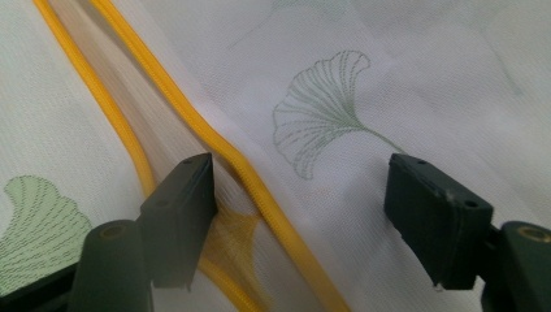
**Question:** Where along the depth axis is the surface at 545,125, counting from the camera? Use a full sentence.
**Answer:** The distance between the lens and the surface at 545,125 is 131 mm.

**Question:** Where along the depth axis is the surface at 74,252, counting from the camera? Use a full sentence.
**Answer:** The distance between the lens and the surface at 74,252 is 95 mm.

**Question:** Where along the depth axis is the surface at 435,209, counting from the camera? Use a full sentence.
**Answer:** The distance between the lens and the surface at 435,209 is 70 mm.

